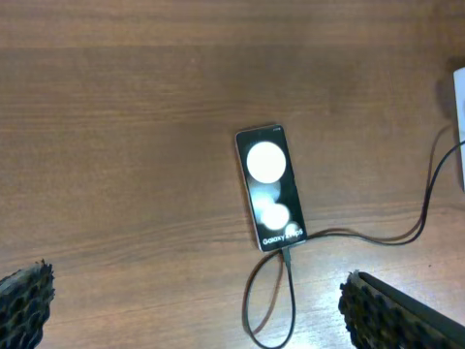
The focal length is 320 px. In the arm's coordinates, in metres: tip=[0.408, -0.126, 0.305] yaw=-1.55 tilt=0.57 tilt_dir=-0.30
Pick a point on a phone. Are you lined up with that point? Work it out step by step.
Phone: at (260, 142)
Going straight down, the gripper lands at: (153, 219)
Gap right in the picture ≈ 0.140 m
Gap up in the picture ≈ 0.105 m
Picture right, in the arm's axes = (cos(yaw), sin(yaw)) = (cos(-1.55), sin(-1.55)) = (0.021, -1.000)
Picture up, in the arm's axes = (-sin(yaw), cos(yaw)) = (1.000, 0.021)
Move = gap right × picture right + gap up × picture up = 0.140 × (0.021, -1.000) + 0.105 × (1.000, 0.021) = (0.108, -0.138) m
Goal = tip + move = (0.408, -0.126) + (0.108, -0.138) = (0.516, -0.264) m
Distance to move = √(0.108² + (-0.138)²) = 0.175 m
Lined up (within 0.02 m)? 0.175 ≥ 0.02, so no
